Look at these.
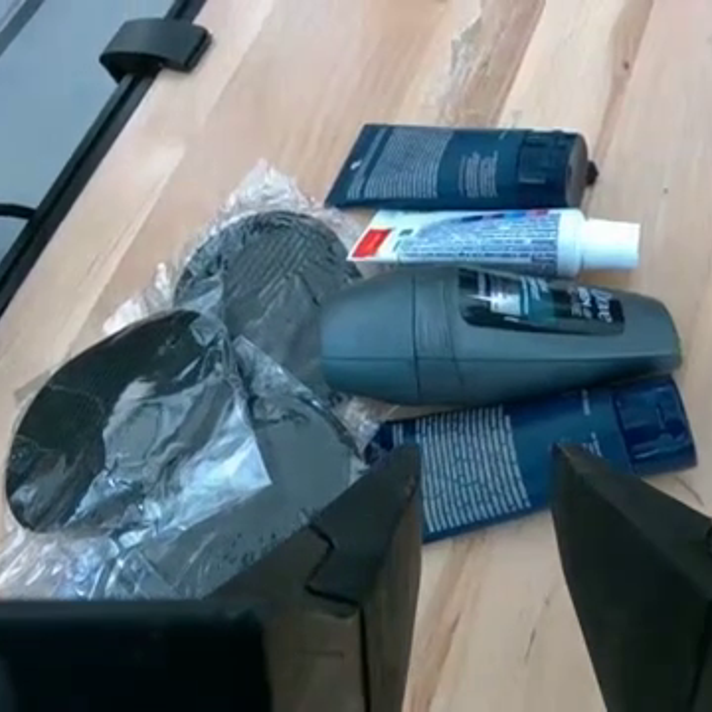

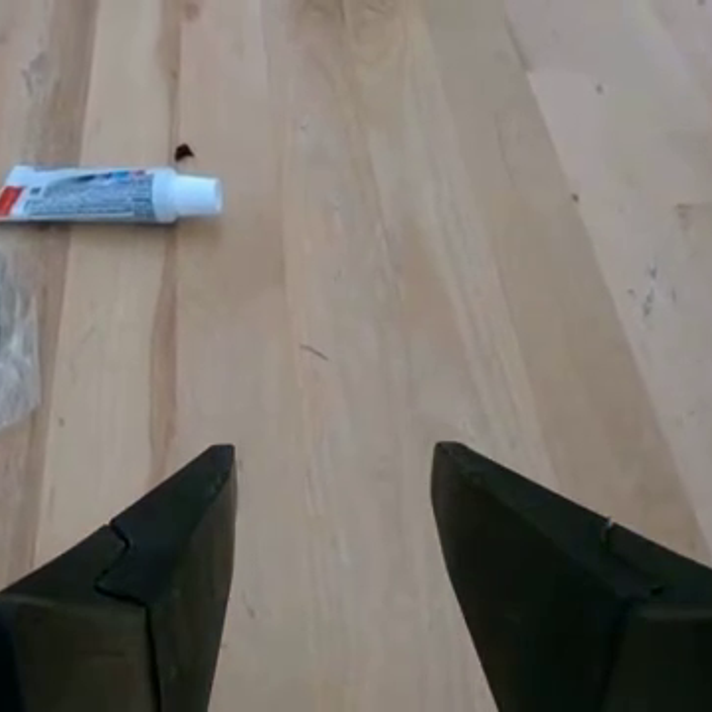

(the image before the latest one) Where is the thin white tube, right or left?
Right.
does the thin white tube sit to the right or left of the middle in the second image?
Left.
